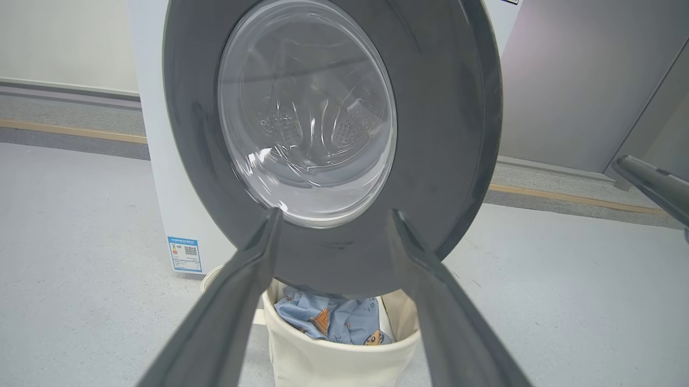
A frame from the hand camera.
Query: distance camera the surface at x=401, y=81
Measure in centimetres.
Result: ~24.8 centimetres
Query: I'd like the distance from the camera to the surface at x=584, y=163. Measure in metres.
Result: ~1.424 metres
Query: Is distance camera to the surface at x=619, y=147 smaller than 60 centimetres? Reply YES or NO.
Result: NO
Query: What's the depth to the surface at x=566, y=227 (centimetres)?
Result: ~116.2 centimetres
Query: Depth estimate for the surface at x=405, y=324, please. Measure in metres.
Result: ~0.509 metres
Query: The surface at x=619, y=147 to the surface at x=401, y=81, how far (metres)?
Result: ~1.844 metres
